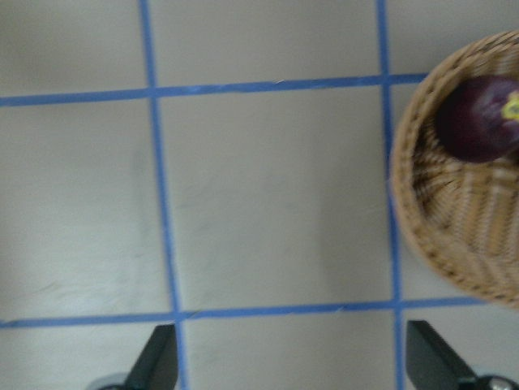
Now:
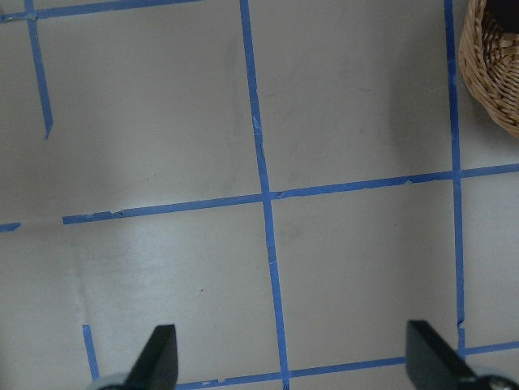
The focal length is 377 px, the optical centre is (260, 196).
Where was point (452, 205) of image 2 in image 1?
[391, 339]
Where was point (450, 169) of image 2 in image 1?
[390, 298]
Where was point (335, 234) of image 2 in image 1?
[254, 362]
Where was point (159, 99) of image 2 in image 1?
[59, 204]
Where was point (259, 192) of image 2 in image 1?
[169, 310]
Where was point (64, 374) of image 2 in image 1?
out of view
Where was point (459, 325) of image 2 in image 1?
out of view
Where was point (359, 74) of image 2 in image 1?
[286, 188]
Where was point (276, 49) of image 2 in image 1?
[191, 157]
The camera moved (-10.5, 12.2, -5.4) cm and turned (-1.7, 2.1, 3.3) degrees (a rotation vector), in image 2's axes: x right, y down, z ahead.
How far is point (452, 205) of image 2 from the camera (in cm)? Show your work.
Same point in image 1: (391, 339)
Lens distortion: small
Corrected for the turn = (391, 339) rotated by (1.7, -2.1, -3.3) degrees = (382, 318)
Shift in y = 318 - 205 = 113 px
Pixels from centre = 318 - 196 = 122 px
Depth = (focal length * move down - pixels from centre * move ahead) / shift = (377 * 12.2 - 122 * (-5.4)) / 113 = (4599.4 - (-658.8)) / 113 = 5258.2 / 113 = 46.5 cm
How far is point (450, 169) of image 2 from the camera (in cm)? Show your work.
Same point in image 1: (390, 298)
Lens distortion: small
Corrected for the turn = (390, 298) rotated by (1.7, -2.1, -3.3) degrees = (379, 278)
Shift in y = 278 - 169 = 109 px
Pixels from centre = 278 - 196 = 82 px
Depth = (focal length * move down - pixels from centre * move ahead) / shift = (377 * 12.2 - 82 * (-5.4)) / 109 = (4599.4 - (-442.8)) / 109 = 5042.2 / 109 = 46.3 cm
